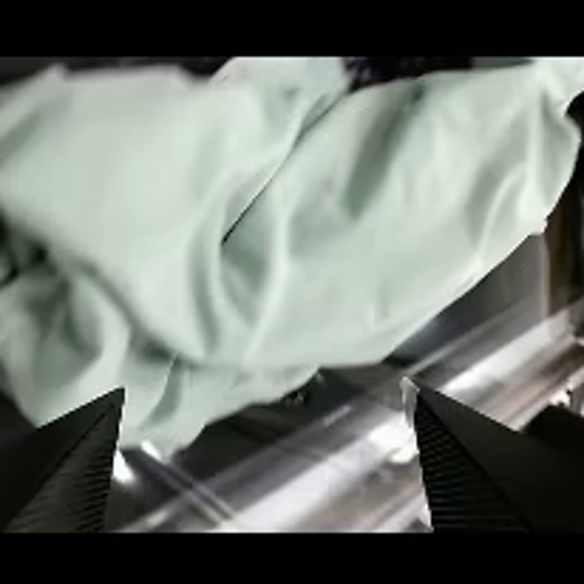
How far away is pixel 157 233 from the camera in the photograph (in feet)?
0.945

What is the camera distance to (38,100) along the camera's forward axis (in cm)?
24.7

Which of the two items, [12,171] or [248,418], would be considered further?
[248,418]

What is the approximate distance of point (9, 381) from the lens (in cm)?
28.3

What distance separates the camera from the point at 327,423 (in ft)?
1.580

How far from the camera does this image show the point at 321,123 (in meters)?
0.358

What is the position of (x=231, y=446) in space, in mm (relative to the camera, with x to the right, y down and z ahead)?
(-37, 95, 417)

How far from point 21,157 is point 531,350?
580 millimetres

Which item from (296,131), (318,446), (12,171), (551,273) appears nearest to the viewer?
(12,171)

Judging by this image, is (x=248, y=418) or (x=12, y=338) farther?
(x=248, y=418)

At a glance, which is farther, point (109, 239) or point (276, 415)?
point (276, 415)

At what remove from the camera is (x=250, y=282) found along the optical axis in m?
0.344

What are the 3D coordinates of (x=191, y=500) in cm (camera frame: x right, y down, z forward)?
(-6.0, 12.5, 40.4)

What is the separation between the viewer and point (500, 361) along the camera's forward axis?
2.156 feet

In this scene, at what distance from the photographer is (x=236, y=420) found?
414mm

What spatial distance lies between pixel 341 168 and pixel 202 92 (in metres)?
0.105

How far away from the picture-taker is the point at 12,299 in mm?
275

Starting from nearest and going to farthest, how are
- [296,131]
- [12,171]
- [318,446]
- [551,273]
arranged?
[12,171] → [296,131] → [318,446] → [551,273]

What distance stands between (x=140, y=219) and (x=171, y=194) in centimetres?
1.9

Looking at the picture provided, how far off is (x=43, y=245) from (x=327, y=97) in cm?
17.0

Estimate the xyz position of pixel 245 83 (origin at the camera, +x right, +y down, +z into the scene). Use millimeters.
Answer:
(-21, -96, 313)

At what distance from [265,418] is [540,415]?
1.334ft

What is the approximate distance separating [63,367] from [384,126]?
21.8 centimetres
